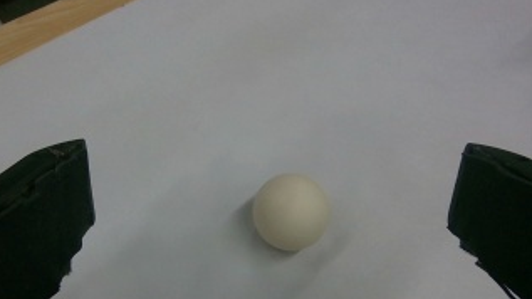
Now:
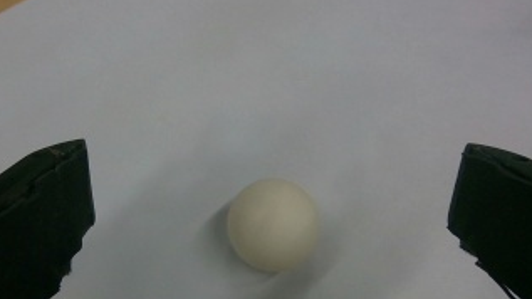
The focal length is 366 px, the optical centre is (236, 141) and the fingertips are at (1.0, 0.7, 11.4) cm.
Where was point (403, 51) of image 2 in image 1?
[406, 77]
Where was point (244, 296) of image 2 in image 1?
[264, 272]
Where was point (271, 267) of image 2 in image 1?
[289, 247]
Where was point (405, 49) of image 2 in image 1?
[408, 75]
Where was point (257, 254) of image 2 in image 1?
[278, 234]
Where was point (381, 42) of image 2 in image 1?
[386, 69]
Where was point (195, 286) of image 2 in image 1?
[223, 263]
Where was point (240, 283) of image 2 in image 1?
[262, 260]
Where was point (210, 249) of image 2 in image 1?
[236, 233]
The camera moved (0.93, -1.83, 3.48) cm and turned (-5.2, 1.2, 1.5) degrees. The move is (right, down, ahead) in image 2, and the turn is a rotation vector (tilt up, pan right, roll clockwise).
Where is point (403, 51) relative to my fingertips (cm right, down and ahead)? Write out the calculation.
Match in image 1: (406, 77)
Lens distortion: small
With the camera's turn undone = (406, 77) rotated by (5.2, -1.2, -1.5) degrees = (398, 38)
Parallax in y = 38 - 51 = -13 px
Pixels from centre = 38 - 141 = -103 px
Depth = (focal length * move down - pixels from centre * move ahead) / parallax = (366 * (-1.83) - (-103) * 3.48) / (-13) = (-669.78 - (-358.44)) / (-13) = -311.34 / (-13) = 23.9 cm
Right of the camera = (x - centre x) * depth / focal length = (403 - 236) * 23.9 / 366 = 10.9 cm
Down from the camera = (y - centre y) * depth / focal length = (51 - 141) * 23.9 / 366 = -5.9 cm
Offset = (right, down, depth) - fingertips = (10.9, -5.9, 23.9) - (1.0, 0.7, 11.4) = (9.9, -6.6, 12.5) cm
Would closing now pinch that exact spot? no
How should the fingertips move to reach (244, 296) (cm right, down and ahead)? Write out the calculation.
Match in image 1: (264, 272)
Lens distortion: small
With the camera's turn undone = (264, 272) rotated by (5.2, -1.2, -1.5) degrees = (259, 235)
Parallax in y = 235 - 296 = -61 px
Pixels from centre = 235 - 141 = 94 px
Depth = (focal length * move down - pixels from centre * move ahead) / parallax = (366 * (-1.83) - 94 * 3.48) / (-61) = (-669.78 - 327.12) / (-61) = -996.9 / (-61) = 16.3 cm
Right of the camera = (x - centre x) * depth / focal length = (244 - 236) * 16.3 / 366 = 0.4 cm
Down from the camera = (y - centre y) * depth / focal length = (296 - 141) * 16.3 / 366 = 6.9 cm
Offset = (right, down, depth) - fingertips = (0.4, 6.9, 16.3) - (1.0, 0.7, 11.4) = (-0.6, 6.2, 4.9) cm
Would closing now pinch that exact spot? no
